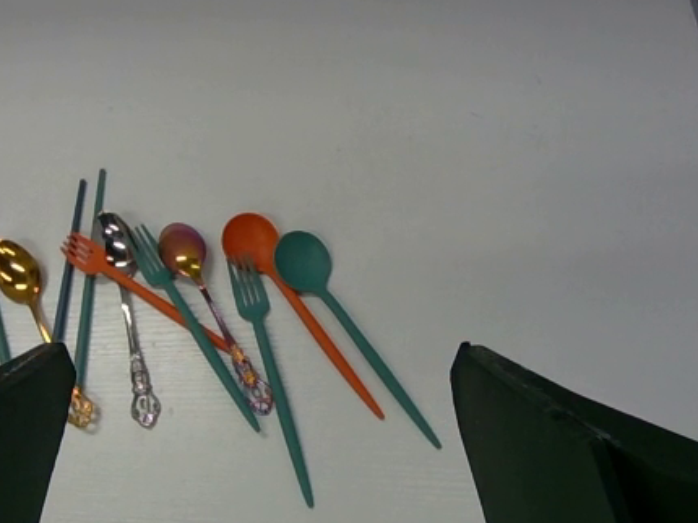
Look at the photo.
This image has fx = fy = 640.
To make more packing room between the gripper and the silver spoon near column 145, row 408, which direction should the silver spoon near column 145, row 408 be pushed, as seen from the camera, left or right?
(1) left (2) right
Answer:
(1)
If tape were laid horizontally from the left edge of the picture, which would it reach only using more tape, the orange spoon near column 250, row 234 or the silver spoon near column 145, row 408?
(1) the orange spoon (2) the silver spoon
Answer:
(1)
